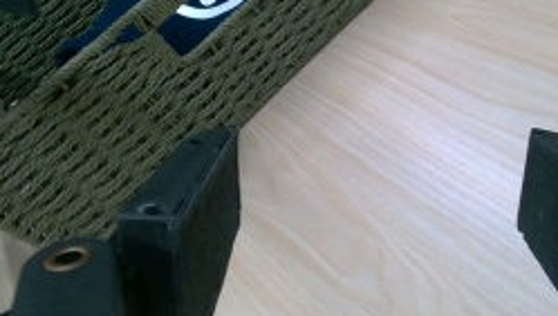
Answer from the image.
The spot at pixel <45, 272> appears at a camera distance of 68 millimeters.
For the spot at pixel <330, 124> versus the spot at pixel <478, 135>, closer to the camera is the spot at pixel <478, 135>.
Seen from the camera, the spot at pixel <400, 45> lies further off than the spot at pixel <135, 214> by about 275 millimeters.
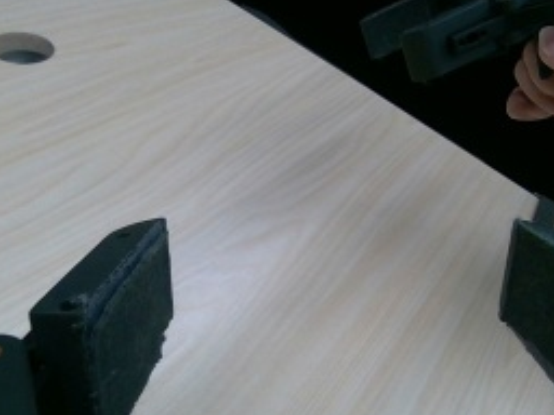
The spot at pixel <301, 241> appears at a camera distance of 336 millimeters.
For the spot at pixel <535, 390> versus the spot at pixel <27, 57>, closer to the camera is the spot at pixel <535, 390>.
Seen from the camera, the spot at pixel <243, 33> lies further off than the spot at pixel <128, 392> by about 442 millimeters.
